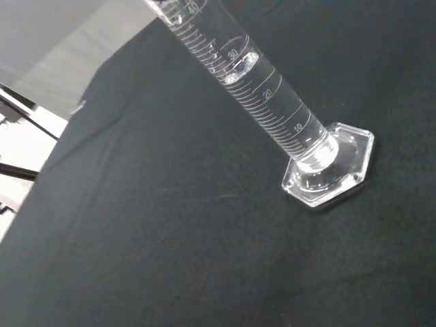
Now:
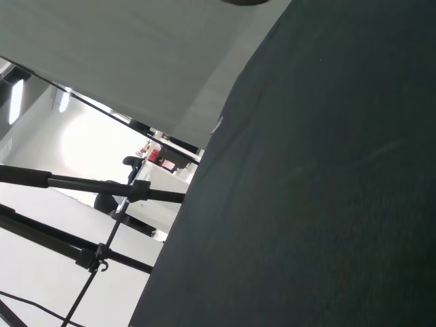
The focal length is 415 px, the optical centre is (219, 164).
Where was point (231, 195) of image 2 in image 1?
[95, 190]
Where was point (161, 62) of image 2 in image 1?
[12, 8]
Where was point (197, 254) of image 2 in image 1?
[57, 238]
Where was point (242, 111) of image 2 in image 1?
[109, 106]
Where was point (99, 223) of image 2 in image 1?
out of view
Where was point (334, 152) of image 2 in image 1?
[189, 183]
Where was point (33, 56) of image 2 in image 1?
out of view
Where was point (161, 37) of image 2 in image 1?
out of view
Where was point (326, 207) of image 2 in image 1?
[180, 225]
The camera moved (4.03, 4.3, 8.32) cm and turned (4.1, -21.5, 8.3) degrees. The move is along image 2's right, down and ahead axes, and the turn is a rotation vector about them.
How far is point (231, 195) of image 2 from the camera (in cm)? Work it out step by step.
In image 1: (95, 190)
Lens distortion: small
With the camera's turn undone = (95, 190) rotated by (-4.1, 21.5, -8.3) degrees = (261, 225)
Disparity in x = 261 - 231 = 30 px
Pixels from centre = 261 - 219 = 42 px
Depth = (focal length * move right - pixels from centre * move ahead) / disparity = (415 * 4.03 - 42 * 8.32) / 30 = (1672.45 - 349.44) / 30 = 1323.01 / 30 = 44.1 cm
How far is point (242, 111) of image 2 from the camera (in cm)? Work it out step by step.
In image 1: (109, 106)
Lens distortion: small
With the camera's turn undone = (109, 106) rotated by (-4.1, 21.5, -8.3) degrees = (262, 142)
Disparity in y = 142 - 111 = 31 px
Pixels from centre = 142 - 164 = -22 px
Depth = (focal length * move down - pixels from centre * move ahead) / disparity = (415 * 4.3 - (-22) * 8.32) / 31 = (1784.5 - (-183.04)) / 31 = 1967.54 / 31 = 63.5 cm
